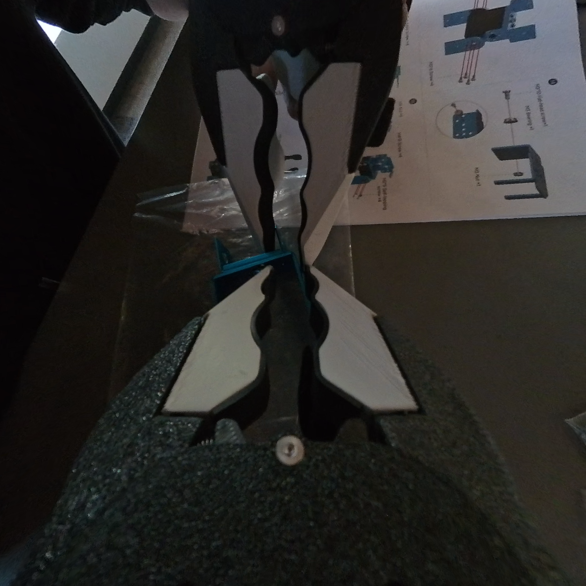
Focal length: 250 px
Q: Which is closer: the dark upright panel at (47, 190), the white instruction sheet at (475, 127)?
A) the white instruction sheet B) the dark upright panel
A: A
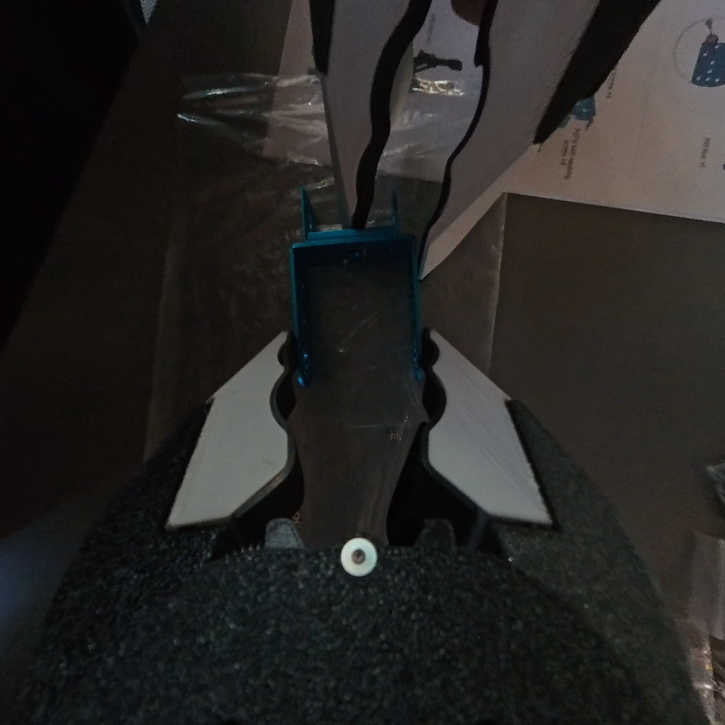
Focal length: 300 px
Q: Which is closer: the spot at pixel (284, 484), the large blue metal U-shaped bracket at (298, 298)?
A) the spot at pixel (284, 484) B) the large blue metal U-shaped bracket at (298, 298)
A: A
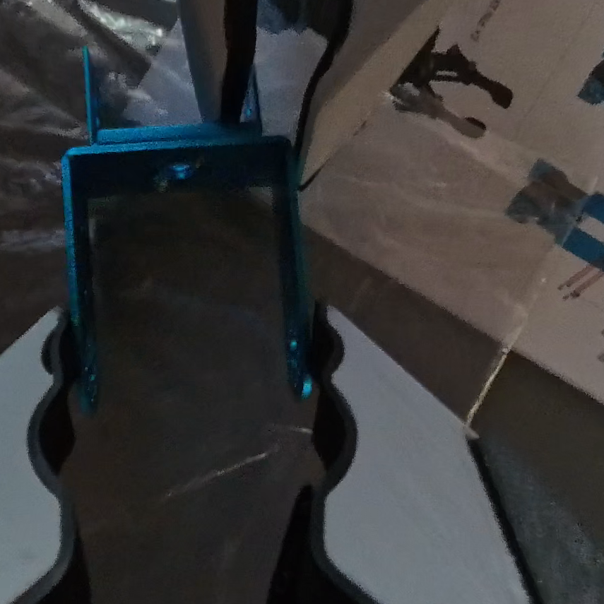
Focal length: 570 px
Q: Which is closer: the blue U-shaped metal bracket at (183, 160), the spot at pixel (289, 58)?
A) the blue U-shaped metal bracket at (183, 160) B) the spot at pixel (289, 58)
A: A
